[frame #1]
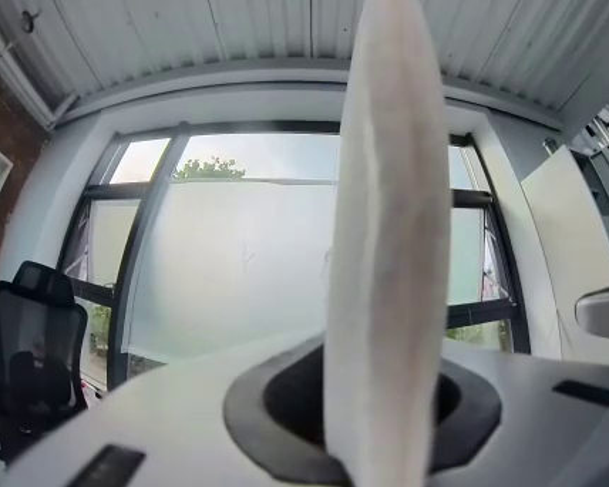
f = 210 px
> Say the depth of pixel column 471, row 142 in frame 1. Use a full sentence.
Along the camera's viewing axis, pixel column 471, row 142 in frame 1 is 133.8 cm out.
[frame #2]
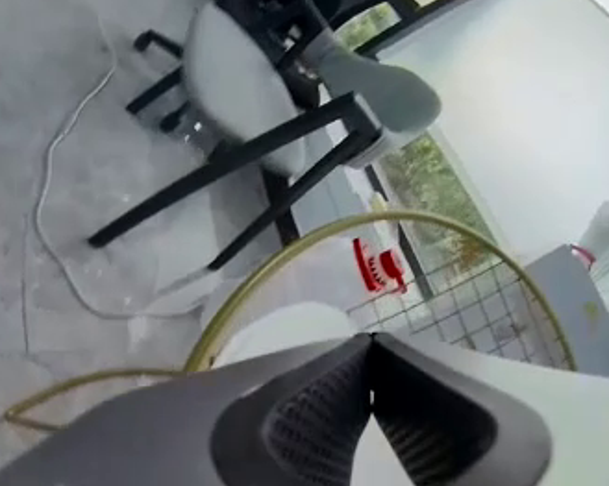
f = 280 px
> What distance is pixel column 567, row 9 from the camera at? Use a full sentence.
Pixel column 567, row 9 has a depth from the camera of 71.8 cm.
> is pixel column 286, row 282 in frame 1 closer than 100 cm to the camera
nope
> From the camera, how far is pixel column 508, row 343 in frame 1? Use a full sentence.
Relative to the camera, pixel column 508, row 343 in frame 1 sits at a depth of 95.7 cm.
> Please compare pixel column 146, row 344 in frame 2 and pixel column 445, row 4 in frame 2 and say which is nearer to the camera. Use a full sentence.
Between pixel column 146, row 344 in frame 2 and pixel column 445, row 4 in frame 2, the one closer to the camera is pixel column 146, row 344 in frame 2.
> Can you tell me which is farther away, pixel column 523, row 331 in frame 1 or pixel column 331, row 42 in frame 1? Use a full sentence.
Depth comparison of pixel column 523, row 331 in frame 1 and pixel column 331, row 42 in frame 1: the farther is pixel column 331, row 42 in frame 1.
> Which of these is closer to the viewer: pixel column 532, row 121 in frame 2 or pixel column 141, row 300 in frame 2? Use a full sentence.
Of pixel column 532, row 121 in frame 2 and pixel column 141, row 300 in frame 2, the camera is closer to pixel column 141, row 300 in frame 2.
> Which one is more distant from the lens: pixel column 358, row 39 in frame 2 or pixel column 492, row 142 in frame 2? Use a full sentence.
Given pixel column 358, row 39 in frame 2 and pixel column 492, row 142 in frame 2, the farther one from the lens is pixel column 358, row 39 in frame 2.
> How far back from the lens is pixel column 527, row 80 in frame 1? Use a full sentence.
Along the camera's viewing axis, pixel column 527, row 80 in frame 1 is 89.9 cm out.
